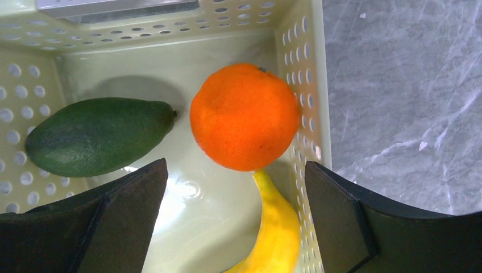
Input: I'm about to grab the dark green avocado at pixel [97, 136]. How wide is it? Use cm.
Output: 5.3 centimetres.
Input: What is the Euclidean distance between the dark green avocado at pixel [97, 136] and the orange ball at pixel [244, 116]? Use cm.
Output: 10.0 centimetres.
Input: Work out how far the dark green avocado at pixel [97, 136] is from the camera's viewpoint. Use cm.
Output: 16.2 centimetres.
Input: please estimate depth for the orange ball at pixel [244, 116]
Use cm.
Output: 14.5 centimetres.
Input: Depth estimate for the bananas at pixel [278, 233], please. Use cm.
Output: 18.0 centimetres.
